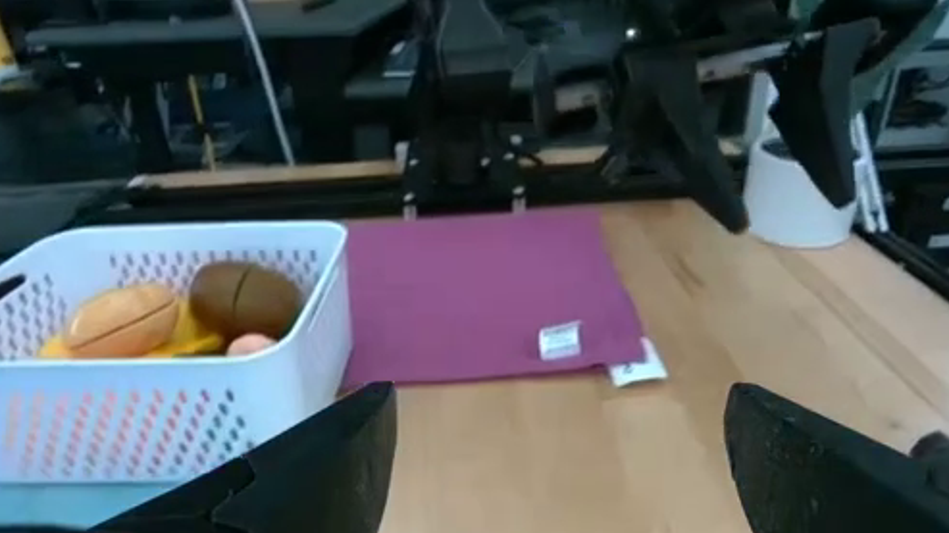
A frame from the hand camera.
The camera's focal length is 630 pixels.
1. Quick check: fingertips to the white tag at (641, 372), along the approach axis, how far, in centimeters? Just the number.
24.9
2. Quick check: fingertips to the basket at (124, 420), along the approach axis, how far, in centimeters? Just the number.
15.5
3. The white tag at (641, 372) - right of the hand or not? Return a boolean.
true
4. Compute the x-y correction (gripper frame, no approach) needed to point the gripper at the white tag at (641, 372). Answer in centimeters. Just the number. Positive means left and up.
(-7.1, -11.5)
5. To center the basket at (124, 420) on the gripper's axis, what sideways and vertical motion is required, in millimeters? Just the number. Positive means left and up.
(190, -94)
